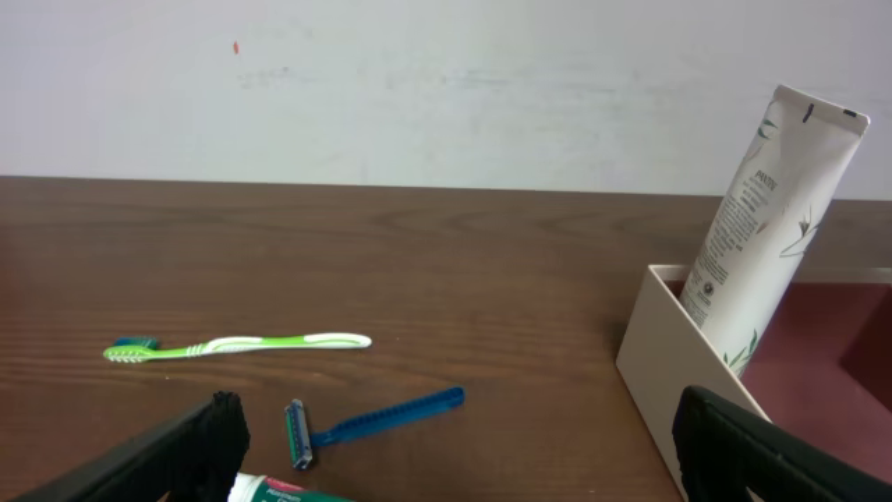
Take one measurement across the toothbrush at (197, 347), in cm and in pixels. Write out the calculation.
Physical span ≈ 19.2 cm
Edges: (105, 350), (369, 344)
Span in the image = √((369 − 105)² + (350 − 344)²) = 264 px
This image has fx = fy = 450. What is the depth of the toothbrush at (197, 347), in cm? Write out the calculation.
Depth = focal length × physical span ÷ span in the image = 450 × 19.2 ÷ 264 = 32.7 cm
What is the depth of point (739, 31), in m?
0.542
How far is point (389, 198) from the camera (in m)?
0.583
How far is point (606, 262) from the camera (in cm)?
48.2
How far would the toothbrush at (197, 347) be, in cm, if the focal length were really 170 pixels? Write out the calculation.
Depth = focal length × physical span ÷ span in the image = 170 × 19.2 ÷ 264 = 12.4 cm
